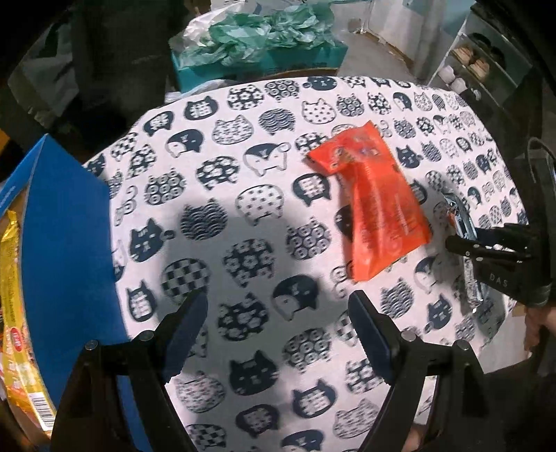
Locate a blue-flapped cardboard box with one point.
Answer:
(63, 243)

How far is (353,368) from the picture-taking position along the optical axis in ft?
0.49

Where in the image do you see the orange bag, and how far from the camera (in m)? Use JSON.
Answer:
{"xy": [375, 205], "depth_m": 0.163}

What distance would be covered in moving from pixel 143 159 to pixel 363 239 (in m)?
0.23

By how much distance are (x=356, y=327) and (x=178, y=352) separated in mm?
86

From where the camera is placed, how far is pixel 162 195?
17.3 centimetres

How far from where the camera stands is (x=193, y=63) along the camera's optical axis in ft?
0.77

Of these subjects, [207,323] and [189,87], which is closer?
[207,323]

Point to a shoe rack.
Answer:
(480, 70)

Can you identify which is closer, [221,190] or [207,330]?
[207,330]

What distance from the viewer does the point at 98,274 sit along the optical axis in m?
0.13

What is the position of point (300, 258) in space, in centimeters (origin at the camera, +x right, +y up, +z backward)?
(2.0, -2.0, -18.2)

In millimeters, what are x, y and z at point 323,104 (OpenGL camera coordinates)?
(57, 160, -223)

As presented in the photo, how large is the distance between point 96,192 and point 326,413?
297 mm

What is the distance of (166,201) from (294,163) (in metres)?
0.13

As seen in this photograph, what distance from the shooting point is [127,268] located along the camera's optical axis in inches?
6.11

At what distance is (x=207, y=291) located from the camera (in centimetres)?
16.0

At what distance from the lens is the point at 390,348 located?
64 mm

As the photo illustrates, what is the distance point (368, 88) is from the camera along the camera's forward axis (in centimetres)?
22.8

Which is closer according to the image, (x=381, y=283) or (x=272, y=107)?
(x=381, y=283)

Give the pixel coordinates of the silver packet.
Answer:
(459, 212)
